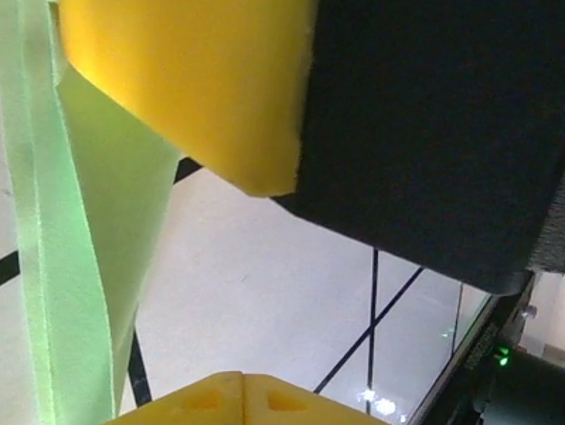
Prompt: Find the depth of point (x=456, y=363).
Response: About 34.6 centimetres

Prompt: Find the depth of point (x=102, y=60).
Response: About 6.9 centimetres

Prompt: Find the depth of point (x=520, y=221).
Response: About 6.6 centimetres

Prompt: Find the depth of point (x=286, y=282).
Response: About 15.0 centimetres

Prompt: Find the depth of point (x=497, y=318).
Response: About 39.0 centimetres

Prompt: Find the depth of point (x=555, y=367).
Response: About 35.7 centimetres

